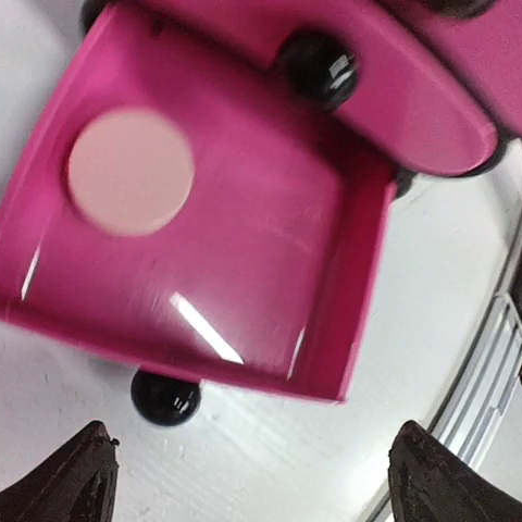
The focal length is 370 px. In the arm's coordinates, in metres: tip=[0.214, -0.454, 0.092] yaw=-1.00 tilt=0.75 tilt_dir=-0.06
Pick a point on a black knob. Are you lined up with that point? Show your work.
Black knob: pixel (165, 395)
Where the gripper would land, going straight down: (189, 402)
Error right in the image ≈ -0.009 m
Error up in the image ≈ 0.004 m
Image right, in the arm's axes = (cos(yaw), sin(yaw)) = (cos(-1.00), sin(-1.00)) = (0.540, -0.841)
Image up, in the arm's axes = (-sin(yaw), cos(yaw)) = (0.841, 0.540)
Move = error right · image right + error up · image up = -0.009 · (0.540, -0.841) + 0.004 · (0.841, 0.540) = (-0.001, 0.010) m
Goal = tip + move = (0.214, -0.454) + (-0.001, 0.010) = (0.213, -0.444) m
Length of the move = √((-0.001)² + 0.010²) = 0.010 m
Lined up (within 0.02 m)? 0.010 < 0.02, so yes
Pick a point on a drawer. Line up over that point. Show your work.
Drawer: pixel (223, 250)
Where the gripper would land, going straight down: (189, 402)
Error right in the image ≈ 0.027 m
Error up in the image ≈ 0.067 m
Image right, in the arm's axes = (cos(yaw), sin(yaw)) = (cos(-1.00), sin(-1.00)) = (0.540, -0.841)
Image up, in the arm's axes = (-sin(yaw), cos(yaw)) = (0.841, 0.540)
Move = error right · image right + error up · image up = 0.027 · (0.540, -0.841) + 0.067 · (0.841, 0.540) = (0.071, 0.013) m
Goal = tip + move = (0.214, -0.454) + (0.071, 0.013) = (0.285, -0.441) m
Length of the move = √(0.071² + 0.013²) = 0.072 m
Lined up to begin with (within 0.02 m)? 0.072 ≥ 0.02, so no
